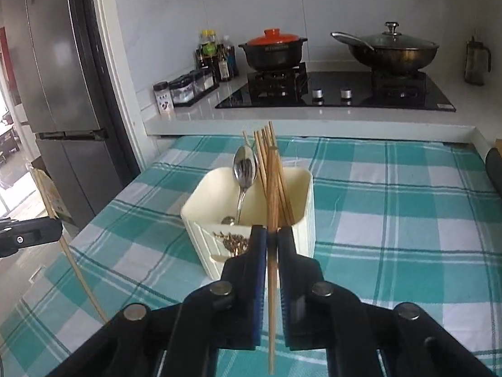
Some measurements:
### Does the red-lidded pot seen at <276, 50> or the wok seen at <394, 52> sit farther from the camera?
The red-lidded pot.

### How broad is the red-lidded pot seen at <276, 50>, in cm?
20.3 centimetres.

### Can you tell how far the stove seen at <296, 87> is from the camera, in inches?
36.5 inches.

